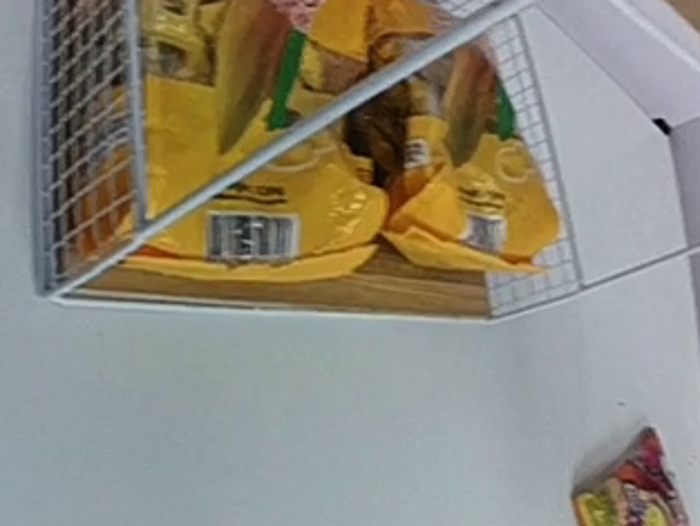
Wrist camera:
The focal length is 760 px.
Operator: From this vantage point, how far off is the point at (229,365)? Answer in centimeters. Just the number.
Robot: 34.7
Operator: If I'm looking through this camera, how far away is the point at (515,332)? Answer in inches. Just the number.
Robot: 20.7
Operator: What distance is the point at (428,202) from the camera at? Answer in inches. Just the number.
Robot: 14.3
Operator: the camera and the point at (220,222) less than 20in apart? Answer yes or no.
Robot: yes
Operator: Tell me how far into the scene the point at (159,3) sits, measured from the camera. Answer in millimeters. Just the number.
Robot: 274
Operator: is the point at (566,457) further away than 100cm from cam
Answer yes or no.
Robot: no
